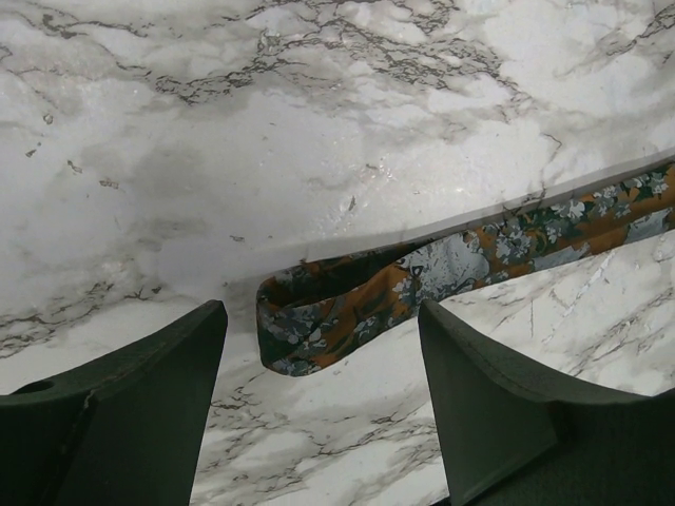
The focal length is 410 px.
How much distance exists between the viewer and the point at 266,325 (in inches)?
6.63

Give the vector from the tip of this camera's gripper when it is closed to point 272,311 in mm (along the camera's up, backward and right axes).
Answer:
(-3, -16, -21)

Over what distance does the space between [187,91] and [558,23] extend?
0.181 m

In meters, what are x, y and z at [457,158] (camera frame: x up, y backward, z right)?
(0.050, -0.209, 0.059)

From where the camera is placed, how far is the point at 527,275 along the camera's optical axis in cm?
25.7

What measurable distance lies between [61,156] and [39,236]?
32mm

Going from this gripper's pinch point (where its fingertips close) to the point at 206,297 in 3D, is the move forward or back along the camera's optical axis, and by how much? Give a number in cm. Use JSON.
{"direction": "forward", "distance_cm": 3.8}

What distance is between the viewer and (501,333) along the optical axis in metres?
0.267

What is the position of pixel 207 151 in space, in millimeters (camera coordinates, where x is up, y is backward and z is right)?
(43, -166, -54)

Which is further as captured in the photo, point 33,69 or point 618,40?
point 618,40

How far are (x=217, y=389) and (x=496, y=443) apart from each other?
16.0cm

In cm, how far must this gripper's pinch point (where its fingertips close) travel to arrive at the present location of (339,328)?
2.8

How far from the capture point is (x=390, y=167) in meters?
0.198

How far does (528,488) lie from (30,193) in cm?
17.8

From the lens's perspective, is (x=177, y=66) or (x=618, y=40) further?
(x=618, y=40)

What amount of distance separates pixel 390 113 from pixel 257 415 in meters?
0.168

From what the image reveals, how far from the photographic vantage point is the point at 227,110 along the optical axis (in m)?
0.163

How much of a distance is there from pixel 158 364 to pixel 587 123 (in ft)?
0.817

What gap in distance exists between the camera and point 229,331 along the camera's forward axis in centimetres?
19.7

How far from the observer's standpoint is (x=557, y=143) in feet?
0.752

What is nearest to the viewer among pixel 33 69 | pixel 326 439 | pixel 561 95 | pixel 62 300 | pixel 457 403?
pixel 457 403

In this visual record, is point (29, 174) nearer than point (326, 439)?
Yes

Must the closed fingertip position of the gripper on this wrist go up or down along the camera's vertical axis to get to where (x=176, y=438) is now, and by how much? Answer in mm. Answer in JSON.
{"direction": "down", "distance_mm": 27}

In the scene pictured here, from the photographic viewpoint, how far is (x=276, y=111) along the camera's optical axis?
170 mm

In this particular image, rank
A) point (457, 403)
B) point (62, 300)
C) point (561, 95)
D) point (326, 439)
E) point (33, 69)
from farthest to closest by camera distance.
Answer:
point (326, 439), point (561, 95), point (62, 300), point (33, 69), point (457, 403)

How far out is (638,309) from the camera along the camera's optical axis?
1.034 feet

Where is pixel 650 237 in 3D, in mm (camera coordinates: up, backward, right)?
(14, -289, 219)
